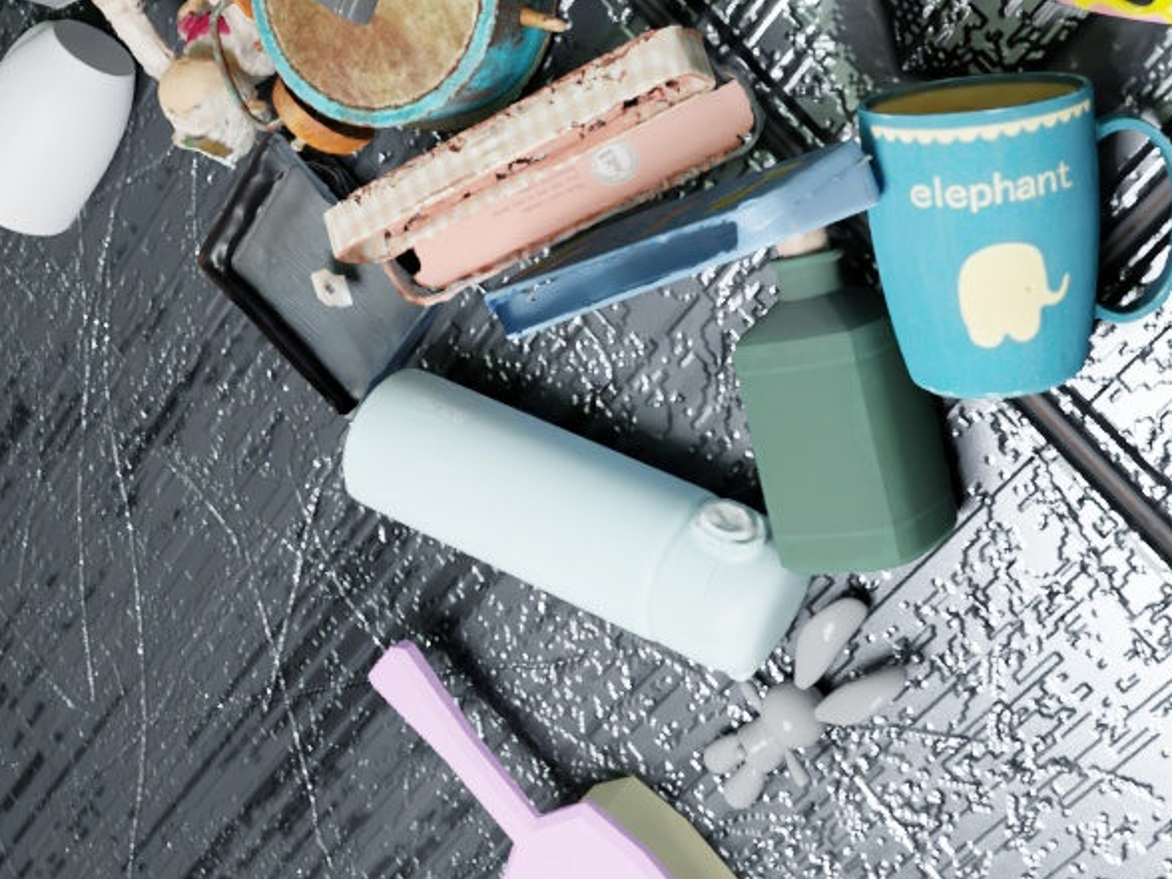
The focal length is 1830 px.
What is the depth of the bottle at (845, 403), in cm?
69.8
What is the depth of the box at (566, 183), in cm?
74.4
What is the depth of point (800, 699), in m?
0.74
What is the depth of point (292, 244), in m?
0.83
